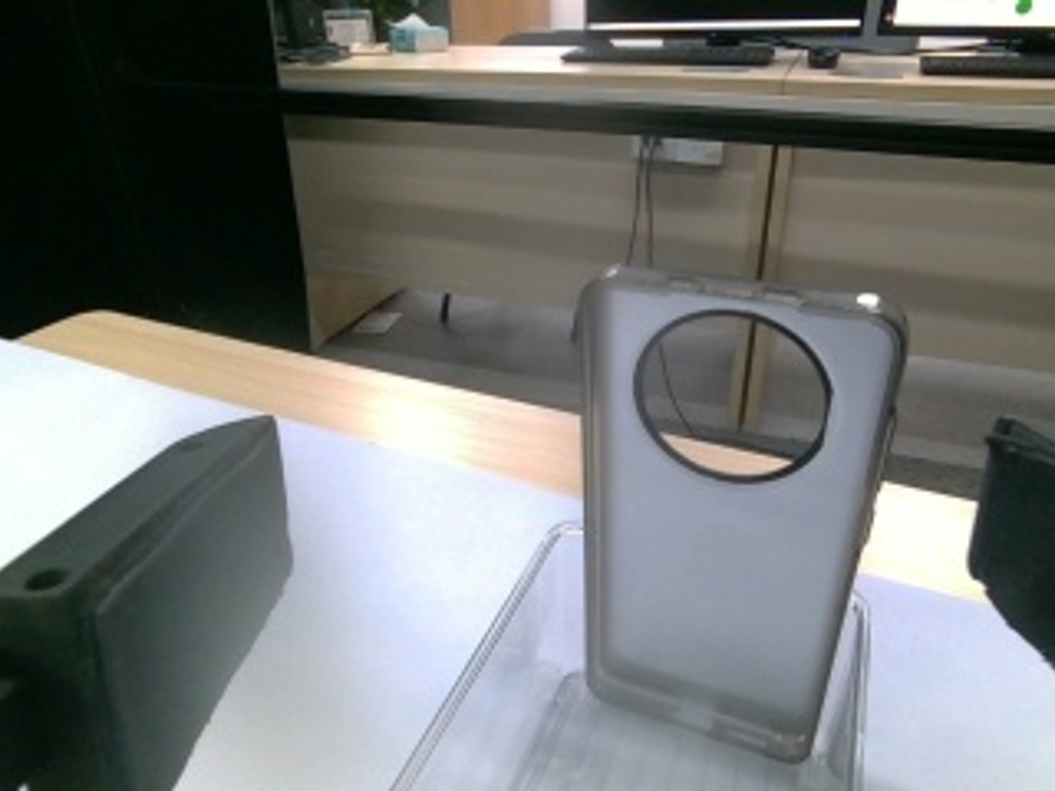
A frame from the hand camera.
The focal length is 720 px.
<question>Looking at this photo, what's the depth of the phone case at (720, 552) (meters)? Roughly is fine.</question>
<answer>0.21 meters</answer>
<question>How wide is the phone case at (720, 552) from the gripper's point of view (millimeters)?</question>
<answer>79 millimeters</answer>
